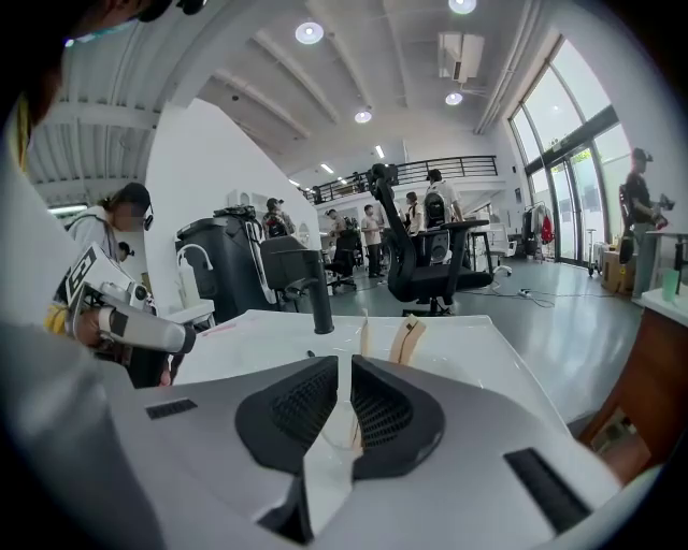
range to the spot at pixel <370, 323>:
0.3 m
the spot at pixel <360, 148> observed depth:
4.7 m
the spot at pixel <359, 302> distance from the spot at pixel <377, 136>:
5.5 m
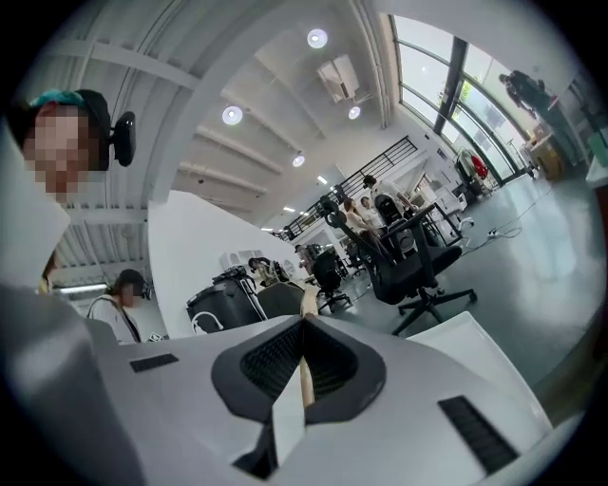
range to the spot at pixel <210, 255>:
2.1 m
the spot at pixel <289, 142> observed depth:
4.8 m
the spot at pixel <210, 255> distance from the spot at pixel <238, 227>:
1.3 m
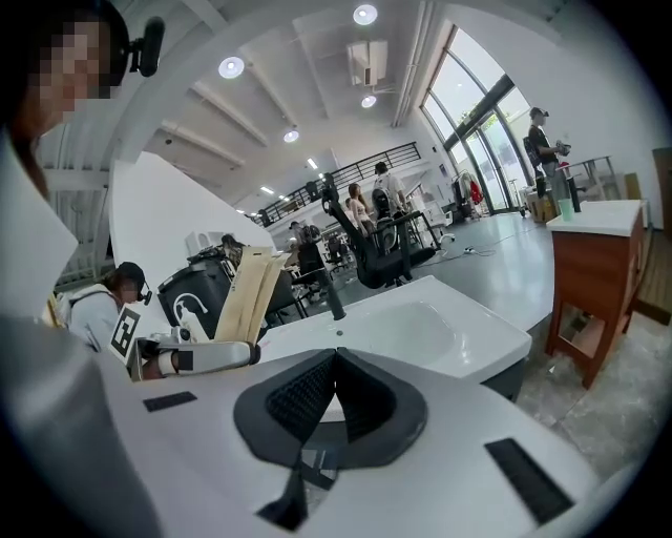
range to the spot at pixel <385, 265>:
1.1 m
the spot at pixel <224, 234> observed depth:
2.6 m
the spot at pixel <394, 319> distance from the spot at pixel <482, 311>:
0.2 m
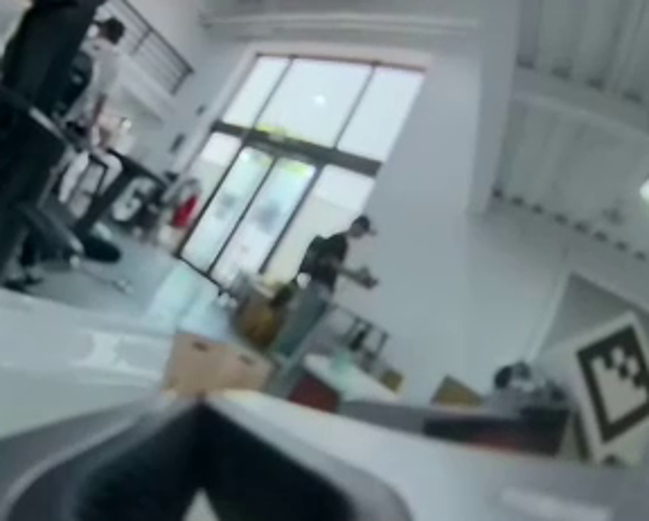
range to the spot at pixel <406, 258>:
3.7 m
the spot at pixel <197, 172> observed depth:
5.0 m
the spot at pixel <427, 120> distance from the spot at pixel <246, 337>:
3.2 m
